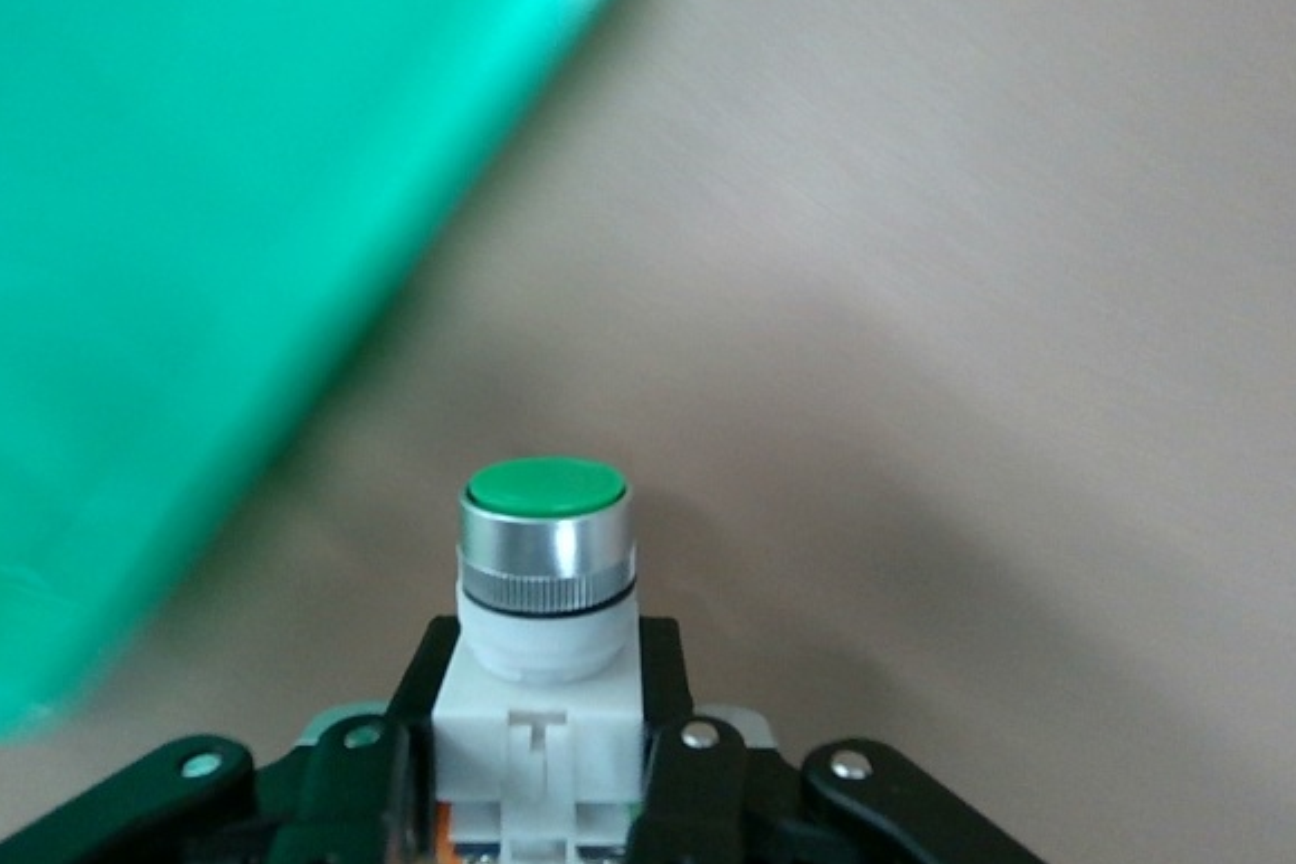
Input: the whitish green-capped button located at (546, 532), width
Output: 2.5 centimeters
